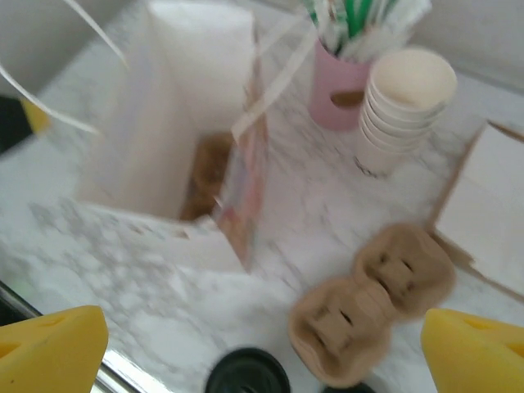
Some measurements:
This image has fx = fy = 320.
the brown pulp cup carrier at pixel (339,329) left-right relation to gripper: right
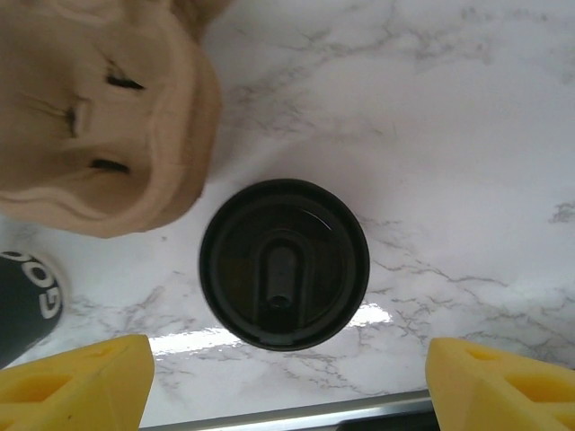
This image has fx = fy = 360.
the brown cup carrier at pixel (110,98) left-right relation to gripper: left
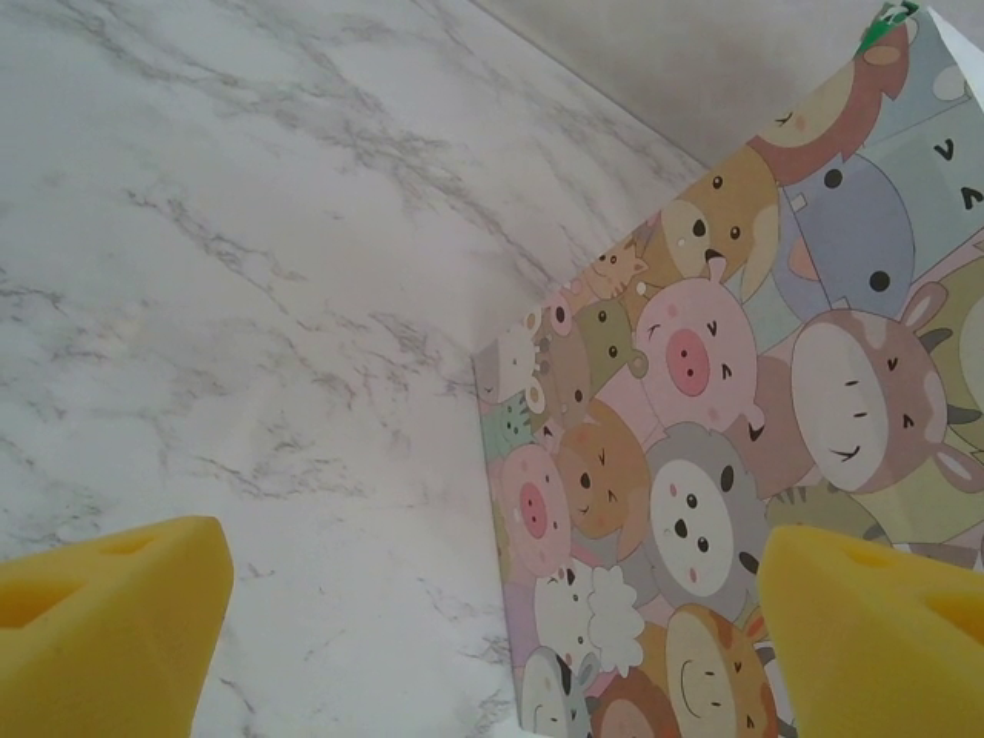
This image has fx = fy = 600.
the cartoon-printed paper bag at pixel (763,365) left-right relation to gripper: right
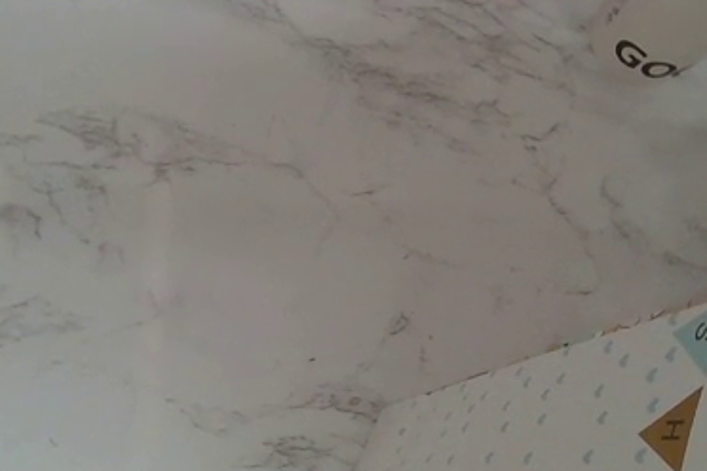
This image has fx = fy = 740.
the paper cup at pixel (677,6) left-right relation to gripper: right
